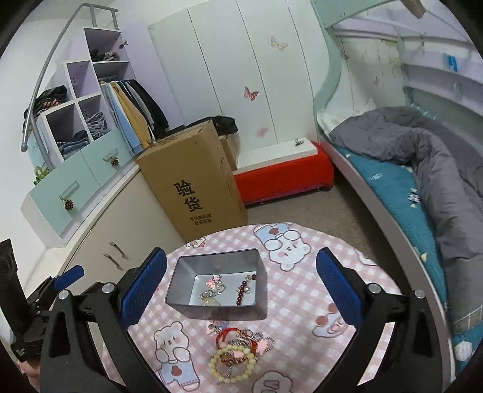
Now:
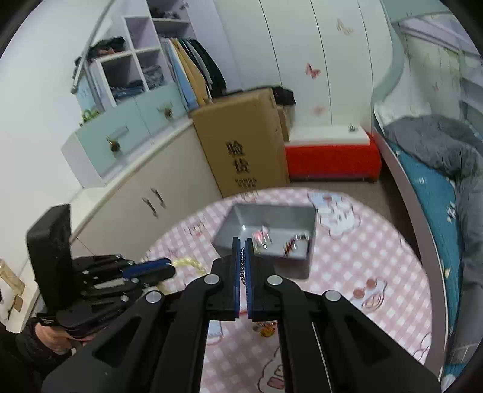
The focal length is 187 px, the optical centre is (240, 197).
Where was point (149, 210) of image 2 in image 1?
[112, 264]
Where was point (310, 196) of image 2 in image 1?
[256, 232]
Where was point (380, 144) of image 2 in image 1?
[329, 151]
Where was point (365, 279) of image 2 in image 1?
[326, 305]
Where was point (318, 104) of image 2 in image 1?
[260, 125]
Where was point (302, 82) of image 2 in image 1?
[242, 106]
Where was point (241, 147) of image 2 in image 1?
[189, 185]
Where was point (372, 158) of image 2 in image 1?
[323, 166]
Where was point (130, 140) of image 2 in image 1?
[82, 195]
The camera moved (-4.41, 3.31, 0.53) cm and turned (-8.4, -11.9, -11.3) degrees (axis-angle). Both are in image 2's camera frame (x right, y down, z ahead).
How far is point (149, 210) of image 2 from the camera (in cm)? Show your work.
In image 1: (112, 264)
Lens distortion: too large to triangulate
Estimated depth ~ 80.1 cm
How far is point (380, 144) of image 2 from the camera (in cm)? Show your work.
In image 1: (329, 151)
Lens distortion: too large to triangulate
Estimated depth ~ 109.2 cm
